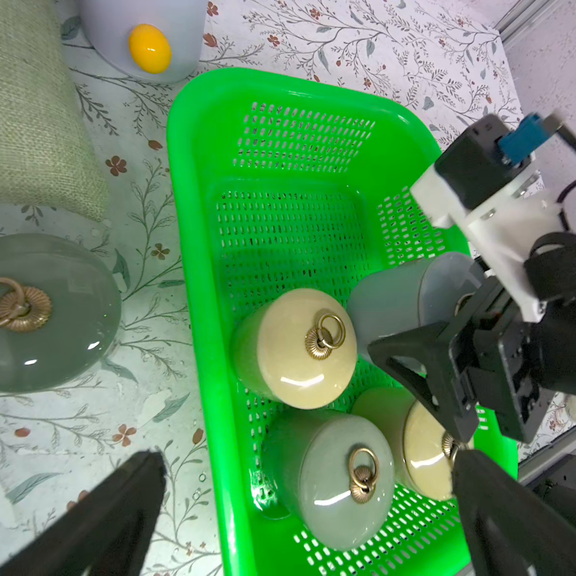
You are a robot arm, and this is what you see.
hand lateral shift for the loose grey-green canister located at (24, 311): left: 14 cm
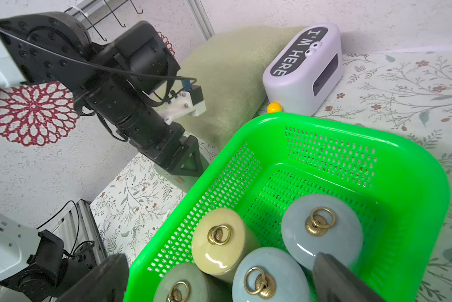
hand lateral shift for the bright green basket located at (421, 175): right: 21 cm
